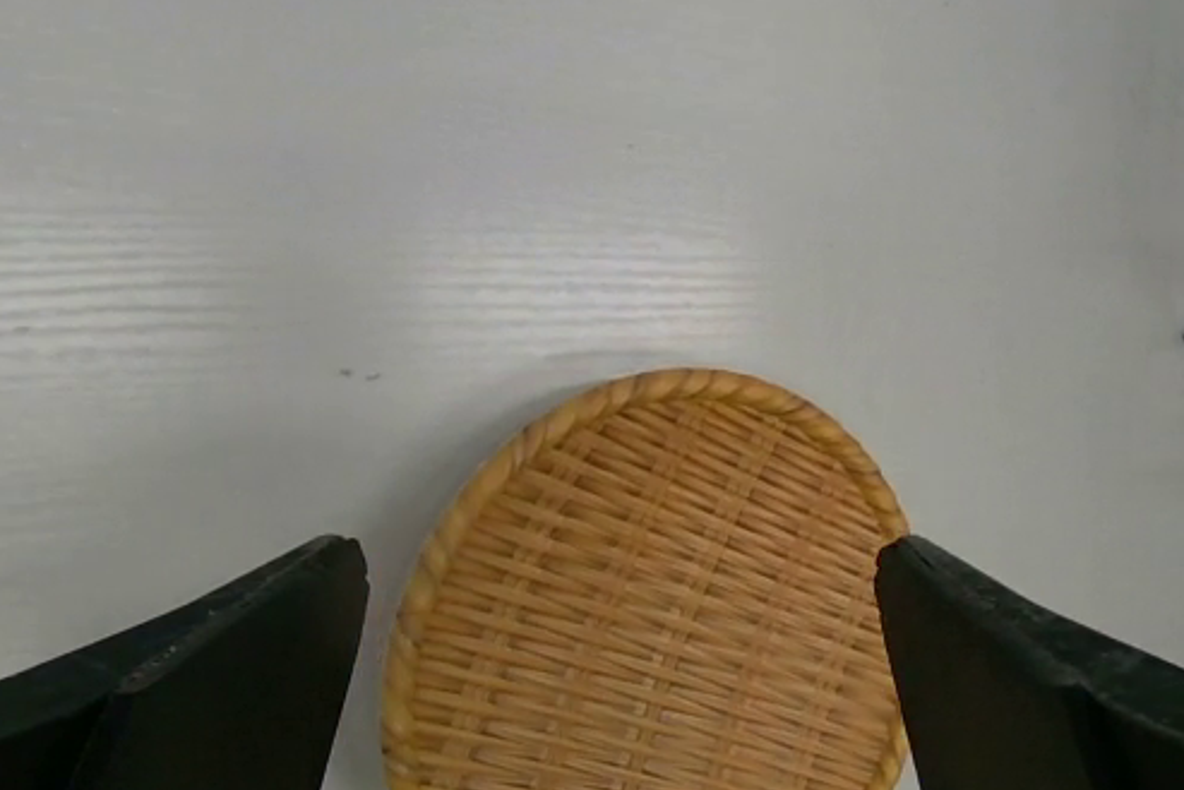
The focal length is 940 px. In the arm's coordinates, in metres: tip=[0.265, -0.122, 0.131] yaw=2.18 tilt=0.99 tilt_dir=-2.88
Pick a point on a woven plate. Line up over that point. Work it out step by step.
Woven plate: pixel (647, 745)
Spot straight below the gripper: (460, 518)
Offset right in the image ≈ 0.057 m
Offset up in the image ≈ -0.068 m
Image right, in the arm's axes = (cos(yaw), sin(yaw)) = (cos(2.18), sin(2.18)) = (-0.572, 0.820)
Image up, in the arm's axes = (-sin(yaw), cos(yaw)) = (-0.820, -0.572)
Move = offset right · image right + offset up · image up = 0.057 · (-0.572, 0.820) + (-0.068) · (-0.820, -0.572) = (0.023, 0.086) m
Target = tip + move = (0.265, -0.122) + (0.023, 0.086) = (0.288, -0.036) m
Length of the move = √(0.023² + 0.086²) = 0.089 m
Lined up before moving (within 0.02 m)? 0.089 ≥ 0.02, so no
